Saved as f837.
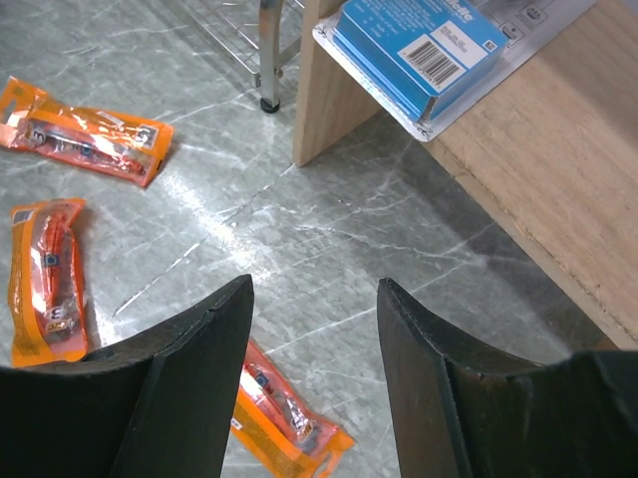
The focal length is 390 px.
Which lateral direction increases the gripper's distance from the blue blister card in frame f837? Left.
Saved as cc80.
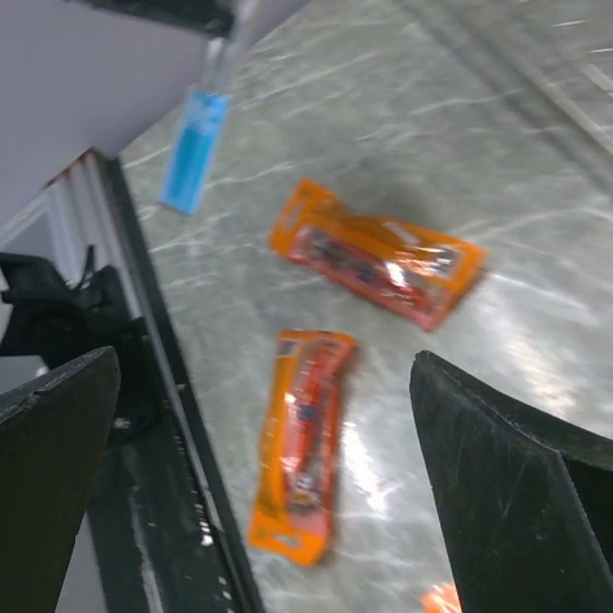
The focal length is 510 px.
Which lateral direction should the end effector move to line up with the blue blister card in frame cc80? Left.
